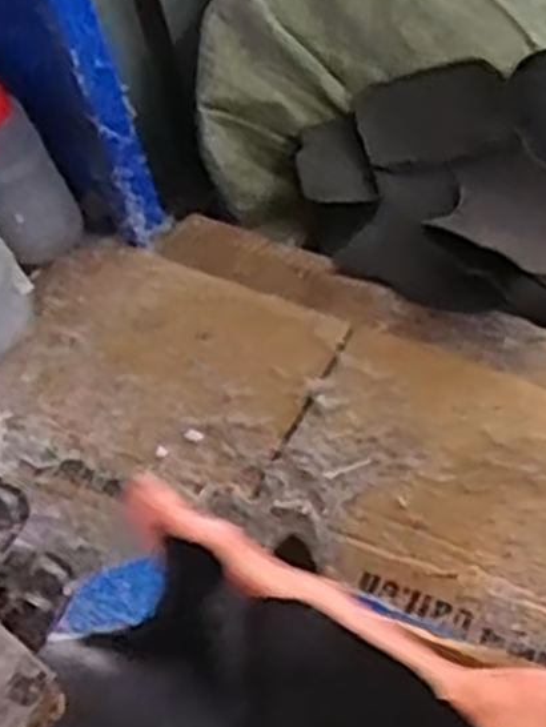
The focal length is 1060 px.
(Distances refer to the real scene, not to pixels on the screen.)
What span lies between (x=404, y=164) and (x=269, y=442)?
0.220 m

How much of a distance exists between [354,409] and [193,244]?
0.167 meters

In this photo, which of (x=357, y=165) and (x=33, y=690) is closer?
(x=33, y=690)

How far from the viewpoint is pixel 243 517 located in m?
0.535

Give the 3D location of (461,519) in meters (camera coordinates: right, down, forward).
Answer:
(0.094, 0.078, 0.520)

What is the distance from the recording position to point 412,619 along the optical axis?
1.583ft

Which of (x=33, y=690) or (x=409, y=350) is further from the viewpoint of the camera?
(x=409, y=350)

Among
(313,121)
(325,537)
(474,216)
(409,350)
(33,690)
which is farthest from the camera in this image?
(313,121)

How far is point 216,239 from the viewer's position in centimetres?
66.1

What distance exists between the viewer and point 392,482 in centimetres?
53.3

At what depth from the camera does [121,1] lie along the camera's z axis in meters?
0.826

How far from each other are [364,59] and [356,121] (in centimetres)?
5.1

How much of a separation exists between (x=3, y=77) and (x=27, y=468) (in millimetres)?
215

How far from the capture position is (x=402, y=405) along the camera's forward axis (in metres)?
0.558

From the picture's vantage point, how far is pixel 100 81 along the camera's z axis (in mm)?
573

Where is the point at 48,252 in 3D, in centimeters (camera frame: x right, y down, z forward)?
(-13.1, -6.5, 64.2)

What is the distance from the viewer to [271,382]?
581mm

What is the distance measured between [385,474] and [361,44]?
12.30 inches

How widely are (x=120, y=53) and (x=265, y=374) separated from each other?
38.5cm

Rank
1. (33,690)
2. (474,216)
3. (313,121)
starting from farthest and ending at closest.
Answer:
(313,121)
(474,216)
(33,690)

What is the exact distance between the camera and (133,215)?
2.082ft

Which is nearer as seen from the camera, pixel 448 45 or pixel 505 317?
pixel 505 317

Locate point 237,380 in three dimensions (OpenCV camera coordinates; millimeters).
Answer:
(-19, 9, 584)
